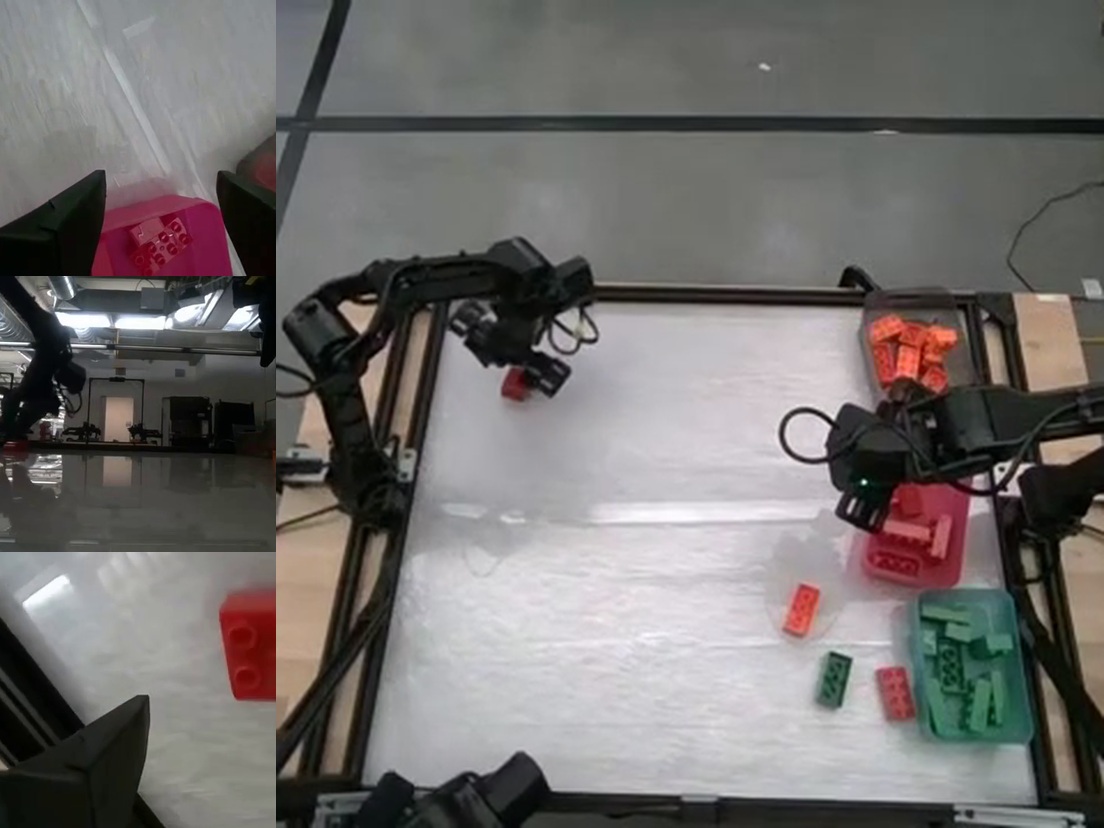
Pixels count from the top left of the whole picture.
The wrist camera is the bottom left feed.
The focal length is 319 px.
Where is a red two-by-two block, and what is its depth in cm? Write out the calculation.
Location: (273, 641)
Opposite edges: (270, 588), (270, 700)
Span in the image = 700 - 588 = 112 px
Physical span ≈ 4.2 cm
Depth = focal length * physical span / span in the image = 319 * 4.2 / 112 = 12.0 cm
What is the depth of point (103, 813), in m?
0.069
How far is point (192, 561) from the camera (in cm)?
12.8
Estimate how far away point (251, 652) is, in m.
0.113
